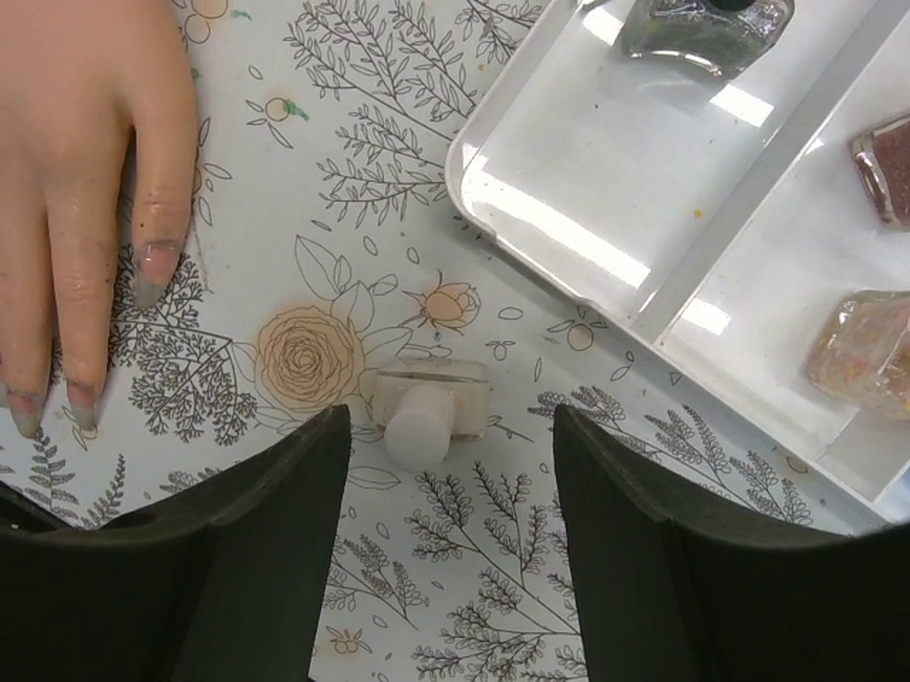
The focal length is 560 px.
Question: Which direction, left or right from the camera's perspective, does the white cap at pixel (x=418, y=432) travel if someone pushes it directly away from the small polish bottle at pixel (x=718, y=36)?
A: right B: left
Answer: B

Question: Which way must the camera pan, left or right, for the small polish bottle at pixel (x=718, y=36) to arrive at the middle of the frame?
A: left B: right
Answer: B

